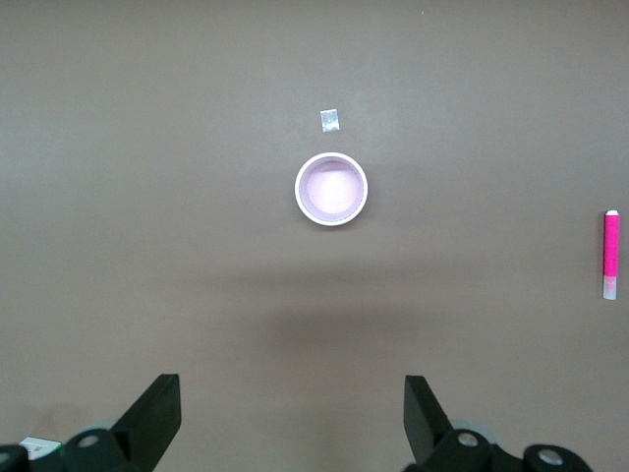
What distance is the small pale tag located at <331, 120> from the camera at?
54.3 centimeters

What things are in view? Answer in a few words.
White round container, pink marker, small silvery-white piece, white tag, black gripper fingers

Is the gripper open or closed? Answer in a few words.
It is open.

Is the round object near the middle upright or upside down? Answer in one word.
Upright

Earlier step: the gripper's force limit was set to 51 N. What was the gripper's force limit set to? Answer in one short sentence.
The gripper's force limit was set to 51 N.

